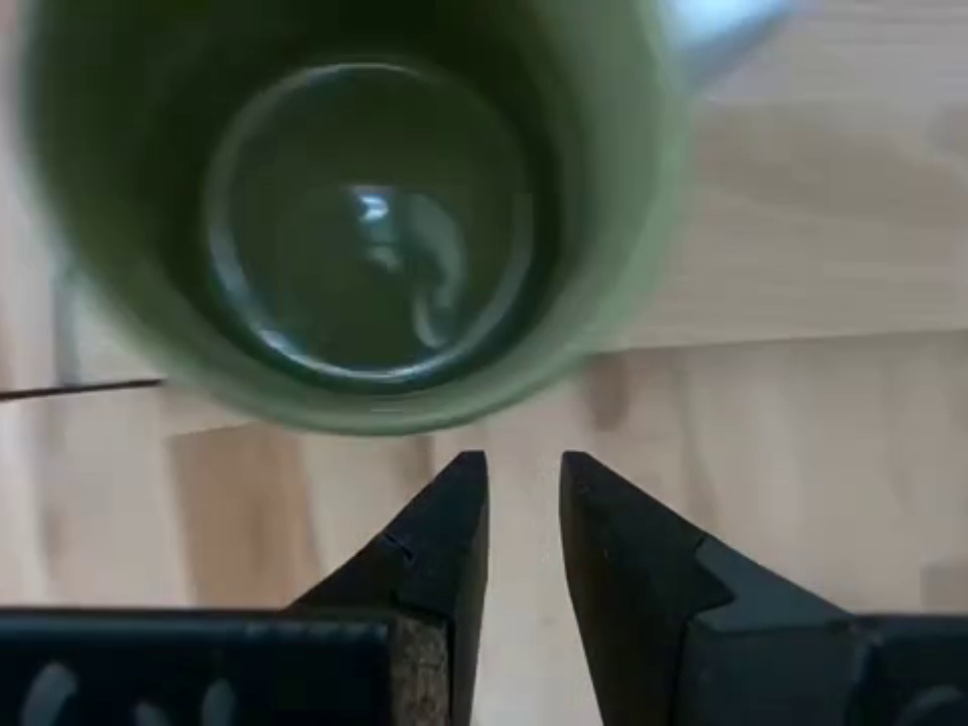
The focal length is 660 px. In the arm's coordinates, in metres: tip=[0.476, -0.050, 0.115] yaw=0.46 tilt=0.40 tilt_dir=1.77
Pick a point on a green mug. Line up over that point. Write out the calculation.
Green mug: pixel (357, 184)
Spot straight below the gripper: (464, 436)
Gap right in the picture ≈ -0.031 m
Gap up in the picture ≈ 0.060 m
Picture right, in the arm's axes = (cos(yaw), sin(yaw)) = (cos(0.46), sin(0.46)) = (0.896, 0.444)
Picture up, in the arm's axes = (-sin(yaw), cos(yaw)) = (-0.444, 0.896)
Move = gap right · picture right + gap up · picture up = -0.031 · (0.896, 0.444) + 0.060 · (-0.444, 0.896) = (-0.054, 0.040) m
Goal = tip + move = (0.476, -0.050) + (-0.054, 0.040) = (0.422, -0.010) m
Length of the move = √((-0.054)² + 0.040²) = 0.067 m
Lined up to begin with (within 0.02 m)? 0.067 ≥ 0.02, so no
